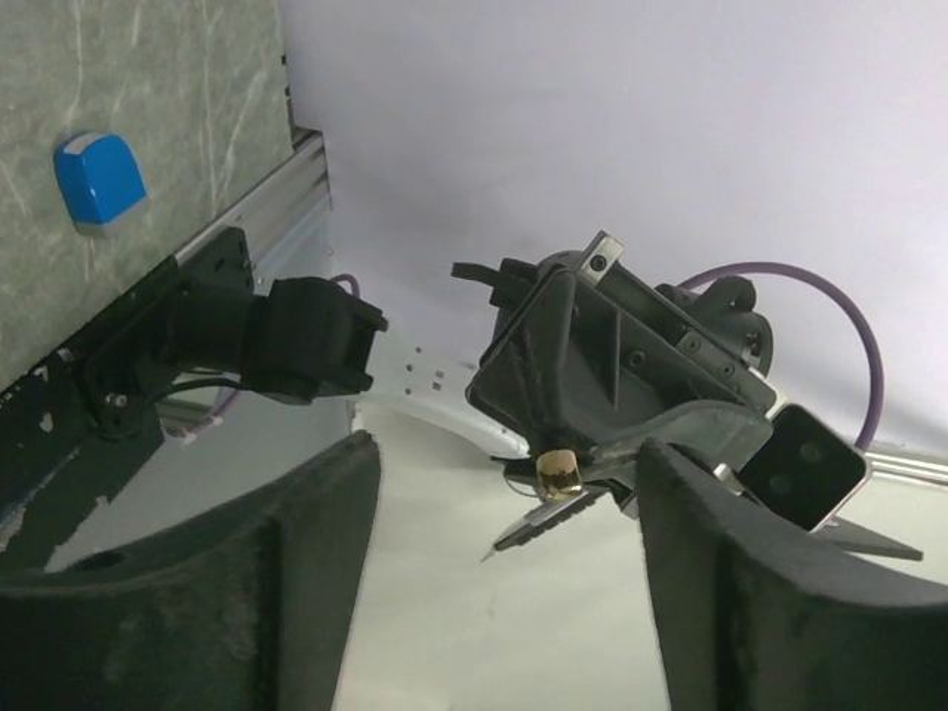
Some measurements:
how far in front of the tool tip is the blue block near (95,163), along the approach 22.7 cm
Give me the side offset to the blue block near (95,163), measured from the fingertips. 24.2 cm to the left
